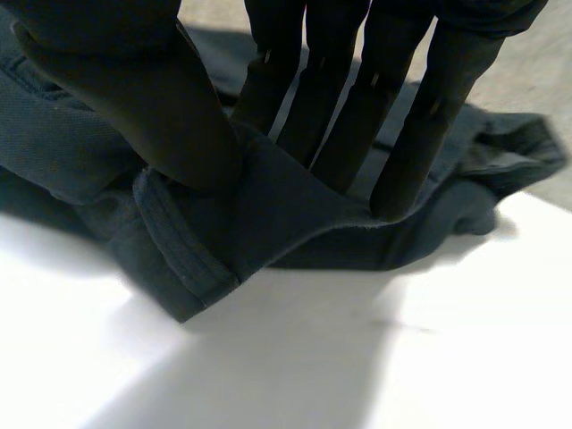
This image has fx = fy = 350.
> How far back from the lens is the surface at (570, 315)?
The surface at (570, 315) sits 23.1 centimetres from the camera.
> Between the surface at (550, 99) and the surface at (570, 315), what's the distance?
The vector from the surface at (550, 99) to the surface at (570, 315) has a length of 41.3 centimetres.
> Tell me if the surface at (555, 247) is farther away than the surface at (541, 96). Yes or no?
No
